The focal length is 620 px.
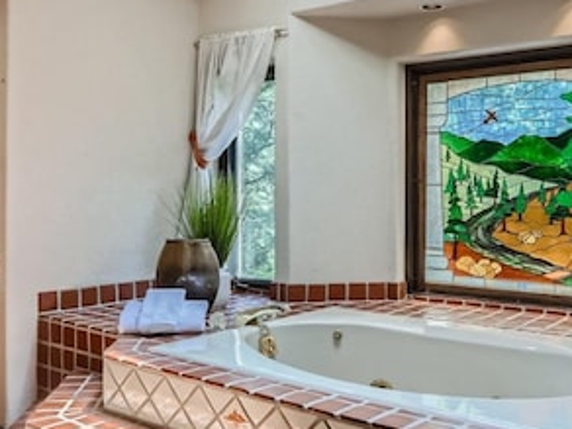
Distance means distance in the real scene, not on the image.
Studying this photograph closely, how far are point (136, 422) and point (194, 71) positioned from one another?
6.96ft

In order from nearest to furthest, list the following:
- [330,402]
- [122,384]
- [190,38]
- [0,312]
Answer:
1. [330,402]
2. [122,384]
3. [0,312]
4. [190,38]

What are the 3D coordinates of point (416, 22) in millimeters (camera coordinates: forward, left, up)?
(3246, -709, 1034)

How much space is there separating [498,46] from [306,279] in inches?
60.5

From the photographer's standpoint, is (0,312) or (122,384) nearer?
(122,384)

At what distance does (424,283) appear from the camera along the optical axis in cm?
340

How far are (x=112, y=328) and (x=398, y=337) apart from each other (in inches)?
49.5

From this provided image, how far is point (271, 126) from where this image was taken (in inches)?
141

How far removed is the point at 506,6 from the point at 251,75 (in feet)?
4.48

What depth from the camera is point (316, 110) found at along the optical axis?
10.7ft

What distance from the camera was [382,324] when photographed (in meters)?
2.79

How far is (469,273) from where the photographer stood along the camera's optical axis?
3227 mm

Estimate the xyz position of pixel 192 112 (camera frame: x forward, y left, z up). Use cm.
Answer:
(368, 52, 60)

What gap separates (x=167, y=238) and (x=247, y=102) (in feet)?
2.96

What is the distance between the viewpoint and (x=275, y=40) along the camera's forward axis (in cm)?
334

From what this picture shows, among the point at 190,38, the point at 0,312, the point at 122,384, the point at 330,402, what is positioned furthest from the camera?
the point at 190,38

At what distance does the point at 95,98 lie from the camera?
10.7 ft

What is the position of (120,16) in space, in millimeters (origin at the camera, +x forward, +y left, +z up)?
(3357, 853, 1045)

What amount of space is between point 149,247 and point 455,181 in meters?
1.72

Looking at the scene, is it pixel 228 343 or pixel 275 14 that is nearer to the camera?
pixel 228 343

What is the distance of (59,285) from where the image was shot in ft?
10.4

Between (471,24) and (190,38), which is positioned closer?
(471,24)

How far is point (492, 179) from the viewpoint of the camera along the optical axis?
3.10 metres
